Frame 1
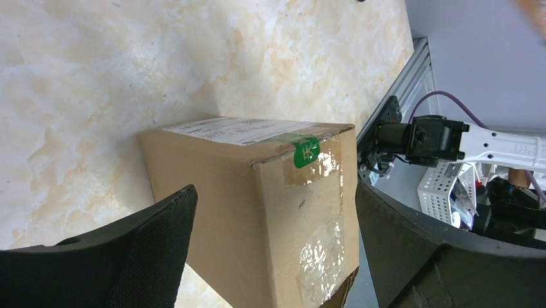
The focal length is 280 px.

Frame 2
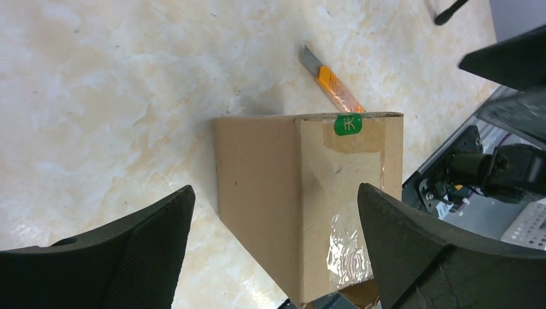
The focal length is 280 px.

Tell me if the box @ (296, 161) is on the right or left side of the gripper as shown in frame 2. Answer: right
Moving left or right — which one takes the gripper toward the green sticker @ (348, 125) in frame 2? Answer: right
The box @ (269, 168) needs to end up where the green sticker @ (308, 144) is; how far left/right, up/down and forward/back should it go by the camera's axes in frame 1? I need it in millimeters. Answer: right 21 mm, up 13 mm, forward 19 mm
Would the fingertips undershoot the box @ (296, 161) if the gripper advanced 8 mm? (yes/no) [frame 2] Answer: yes
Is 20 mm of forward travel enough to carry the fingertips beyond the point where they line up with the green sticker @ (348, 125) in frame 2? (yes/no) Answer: no
